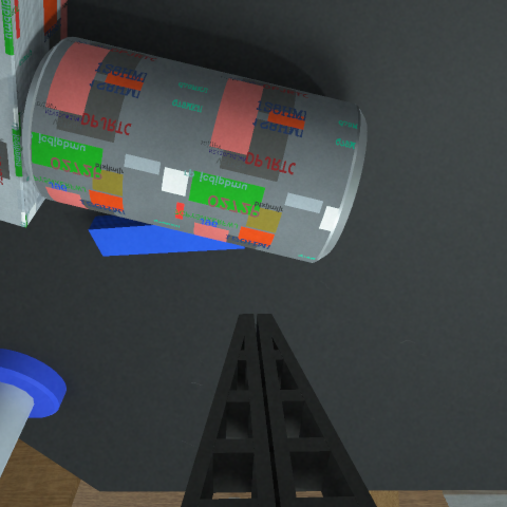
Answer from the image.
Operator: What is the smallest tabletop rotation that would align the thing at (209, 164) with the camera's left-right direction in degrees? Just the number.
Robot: 12
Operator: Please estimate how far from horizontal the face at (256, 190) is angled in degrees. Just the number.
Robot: 21
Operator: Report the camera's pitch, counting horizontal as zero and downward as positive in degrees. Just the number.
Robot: 44
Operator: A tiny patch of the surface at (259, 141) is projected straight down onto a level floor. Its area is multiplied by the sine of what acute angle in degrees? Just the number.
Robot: 40
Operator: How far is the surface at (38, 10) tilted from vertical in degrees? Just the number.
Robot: 0
